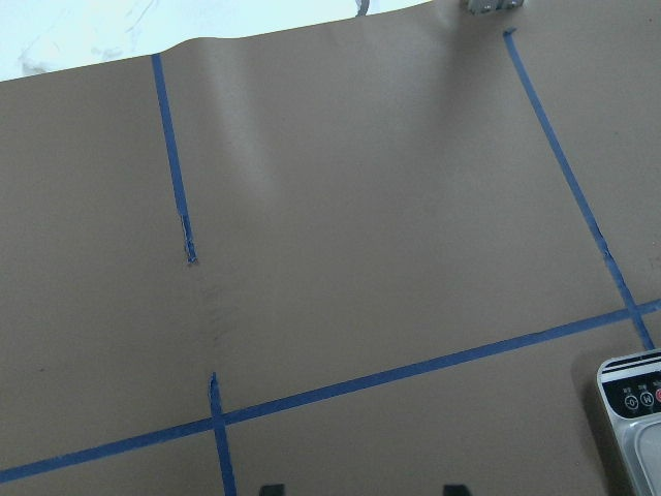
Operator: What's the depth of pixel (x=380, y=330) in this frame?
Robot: approximately 0.448 m
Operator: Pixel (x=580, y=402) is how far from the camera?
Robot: approximately 0.432 m
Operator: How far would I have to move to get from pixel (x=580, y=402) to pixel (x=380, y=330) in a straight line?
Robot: approximately 0.190 m
